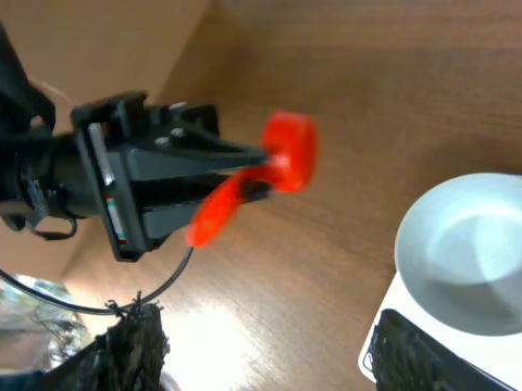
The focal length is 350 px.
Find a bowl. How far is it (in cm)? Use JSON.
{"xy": [491, 248], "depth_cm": 28.6}
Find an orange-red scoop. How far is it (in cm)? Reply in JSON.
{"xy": [286, 173], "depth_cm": 23.0}
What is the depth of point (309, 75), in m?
0.563
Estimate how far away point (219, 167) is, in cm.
20.9
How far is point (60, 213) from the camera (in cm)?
23.4
